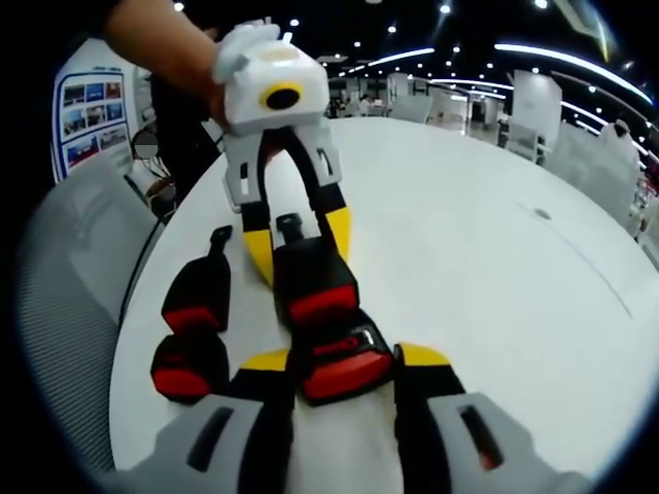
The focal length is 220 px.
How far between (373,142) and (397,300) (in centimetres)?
58.3

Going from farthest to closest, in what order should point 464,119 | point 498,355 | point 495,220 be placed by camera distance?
point 464,119, point 495,220, point 498,355

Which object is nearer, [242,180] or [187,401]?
[187,401]

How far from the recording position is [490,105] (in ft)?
11.738

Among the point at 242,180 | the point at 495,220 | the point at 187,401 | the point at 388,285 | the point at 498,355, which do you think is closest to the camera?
the point at 187,401

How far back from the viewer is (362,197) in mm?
292

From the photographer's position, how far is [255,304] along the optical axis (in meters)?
0.159

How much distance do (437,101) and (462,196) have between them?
20.394ft

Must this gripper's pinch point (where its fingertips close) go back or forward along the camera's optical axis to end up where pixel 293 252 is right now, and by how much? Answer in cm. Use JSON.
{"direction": "forward", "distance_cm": 3.9}

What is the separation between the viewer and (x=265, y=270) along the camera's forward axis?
0.162 meters

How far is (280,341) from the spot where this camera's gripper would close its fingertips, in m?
0.043

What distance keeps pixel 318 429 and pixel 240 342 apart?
0.080m

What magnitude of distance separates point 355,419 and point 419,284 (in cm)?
11.3

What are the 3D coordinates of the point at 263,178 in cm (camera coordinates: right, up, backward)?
(-6.0, 6.0, -16.3)

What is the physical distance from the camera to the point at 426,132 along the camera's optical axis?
832 mm

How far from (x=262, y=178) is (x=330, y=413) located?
0.171 metres

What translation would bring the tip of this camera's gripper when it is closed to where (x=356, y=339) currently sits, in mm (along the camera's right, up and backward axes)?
(6, 18, 22)

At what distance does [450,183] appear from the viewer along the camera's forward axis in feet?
1.089

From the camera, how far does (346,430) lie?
87 millimetres

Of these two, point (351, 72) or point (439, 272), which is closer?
point (439, 272)

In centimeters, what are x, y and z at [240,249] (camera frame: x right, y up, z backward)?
(-10.3, 0.4, -21.6)

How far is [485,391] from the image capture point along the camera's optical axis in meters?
0.090

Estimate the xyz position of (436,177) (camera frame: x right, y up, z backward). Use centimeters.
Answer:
(18.2, 13.9, -35.5)

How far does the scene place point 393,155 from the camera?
0.468 m

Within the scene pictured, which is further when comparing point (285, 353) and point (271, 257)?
point (271, 257)

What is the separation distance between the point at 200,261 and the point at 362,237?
157 millimetres

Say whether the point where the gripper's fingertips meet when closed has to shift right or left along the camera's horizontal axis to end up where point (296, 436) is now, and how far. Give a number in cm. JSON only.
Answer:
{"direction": "left", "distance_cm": 2.6}
